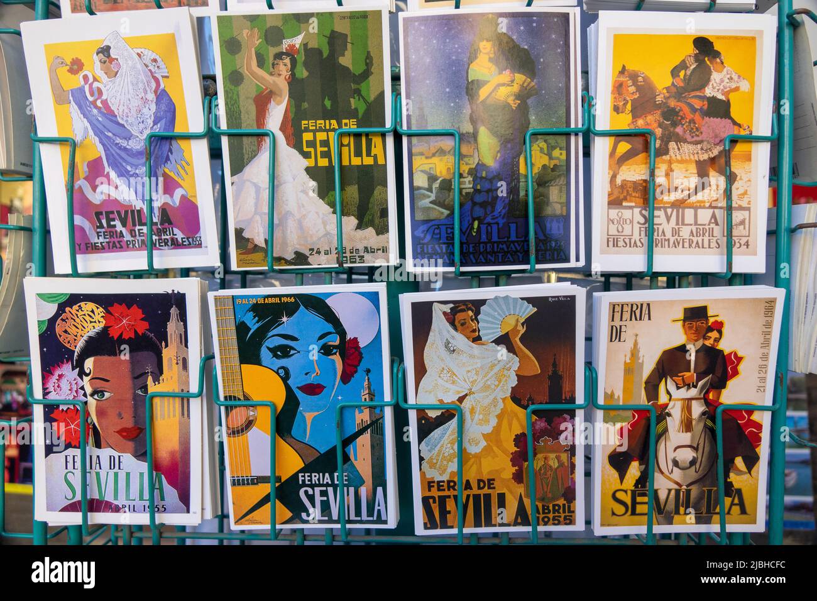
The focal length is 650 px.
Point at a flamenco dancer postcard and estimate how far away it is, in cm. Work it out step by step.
Pixel: (305, 124)
Opposite edges: (297, 13), (317, 263)
Apparent span = sqrt((317 - 297)^2 + (263 - 13)^2) = 251 px
Physical span: about 14.6 cm
Depth = focal length * physical span / apparent span = 650 * 14.6 / 251 = 37.8 cm
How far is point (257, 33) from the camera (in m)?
0.374
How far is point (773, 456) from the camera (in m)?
0.393
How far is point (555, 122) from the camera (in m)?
0.376
